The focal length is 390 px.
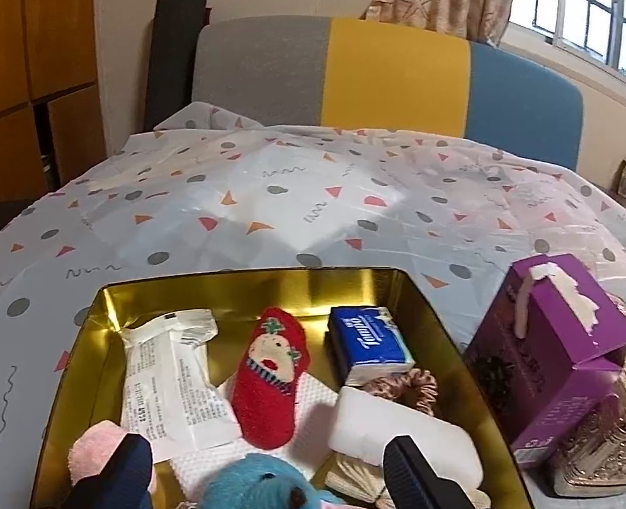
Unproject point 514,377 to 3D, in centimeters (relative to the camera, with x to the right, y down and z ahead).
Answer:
(14.2, 7.7, 23.1)

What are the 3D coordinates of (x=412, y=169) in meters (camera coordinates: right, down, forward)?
(0.226, -0.198, 0.851)

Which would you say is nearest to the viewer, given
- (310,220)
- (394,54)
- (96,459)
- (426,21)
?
(96,459)

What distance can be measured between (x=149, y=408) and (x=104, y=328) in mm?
108

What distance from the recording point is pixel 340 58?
95.9cm

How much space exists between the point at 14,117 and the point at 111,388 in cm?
107.5

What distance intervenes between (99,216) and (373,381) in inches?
17.87

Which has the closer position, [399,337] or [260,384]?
[260,384]

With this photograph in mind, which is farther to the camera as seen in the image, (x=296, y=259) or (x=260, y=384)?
(x=296, y=259)

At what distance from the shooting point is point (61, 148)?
1091 millimetres

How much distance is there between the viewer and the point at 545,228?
0.621 m

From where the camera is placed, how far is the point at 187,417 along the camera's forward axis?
0.734 ft

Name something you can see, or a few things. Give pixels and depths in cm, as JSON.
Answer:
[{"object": "chair", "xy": [396, 78], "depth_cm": 95.3}, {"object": "red sock doll", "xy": [273, 377], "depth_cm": 24.7}, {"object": "white packet", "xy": [169, 380], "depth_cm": 24.0}, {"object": "gold tin box", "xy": [396, 289], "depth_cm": 35.9}, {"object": "purple carton", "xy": [553, 355], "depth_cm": 19.8}, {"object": "white block", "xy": [406, 419], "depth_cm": 21.6}]

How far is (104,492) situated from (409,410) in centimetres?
20.0

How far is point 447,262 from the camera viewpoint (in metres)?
0.498

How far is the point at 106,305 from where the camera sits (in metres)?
0.303

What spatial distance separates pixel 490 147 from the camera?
902mm

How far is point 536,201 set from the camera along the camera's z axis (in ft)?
2.228
